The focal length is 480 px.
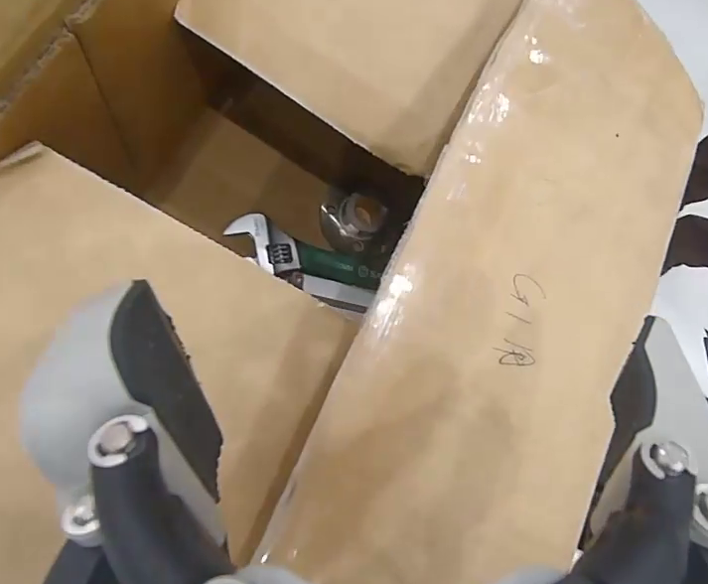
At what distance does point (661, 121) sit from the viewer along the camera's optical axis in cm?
20.8

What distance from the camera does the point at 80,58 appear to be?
6.69 inches

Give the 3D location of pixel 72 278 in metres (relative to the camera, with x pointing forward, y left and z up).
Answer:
(0.158, 0.090, 0.004)

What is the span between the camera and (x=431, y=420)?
0.16 m

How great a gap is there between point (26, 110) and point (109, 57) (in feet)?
0.13

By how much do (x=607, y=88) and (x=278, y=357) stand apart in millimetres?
180

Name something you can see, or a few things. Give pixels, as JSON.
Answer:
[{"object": "round metal cap", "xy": [353, 214]}, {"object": "green-handled wrench", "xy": [280, 254]}]

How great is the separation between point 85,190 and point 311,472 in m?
0.12

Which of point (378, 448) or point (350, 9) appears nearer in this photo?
point (378, 448)

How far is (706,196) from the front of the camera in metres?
1.08

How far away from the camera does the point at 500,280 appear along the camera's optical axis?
6.83 inches

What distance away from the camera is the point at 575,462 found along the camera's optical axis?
17.6 cm

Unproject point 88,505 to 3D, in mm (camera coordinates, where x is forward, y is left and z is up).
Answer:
(84, 46, -37)

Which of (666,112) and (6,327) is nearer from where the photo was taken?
(6,327)

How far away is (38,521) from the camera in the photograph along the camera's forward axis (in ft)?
0.47

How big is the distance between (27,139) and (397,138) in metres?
0.13

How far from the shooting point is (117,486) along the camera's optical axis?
0.07 meters

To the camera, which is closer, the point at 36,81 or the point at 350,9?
the point at 36,81
